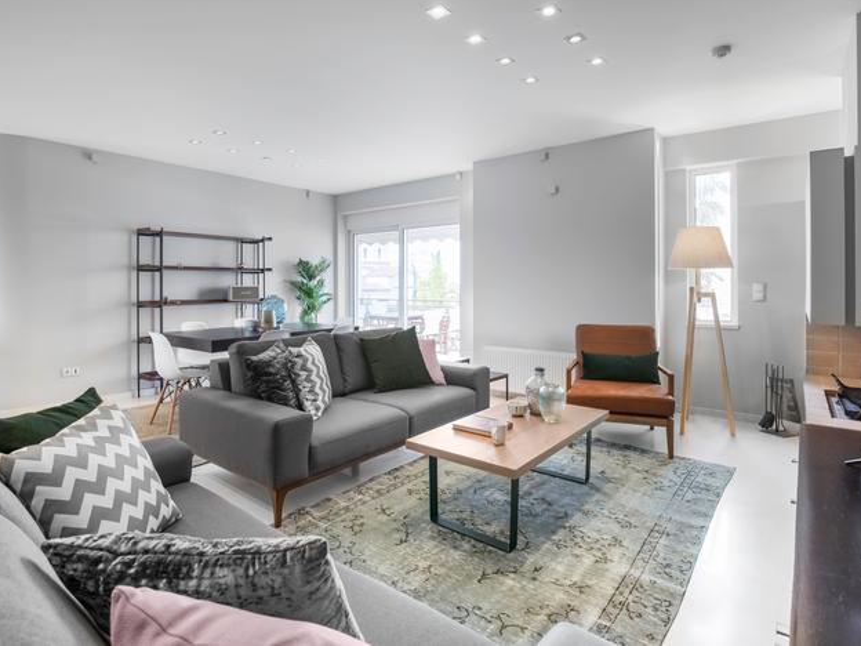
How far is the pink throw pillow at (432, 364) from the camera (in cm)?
399.9
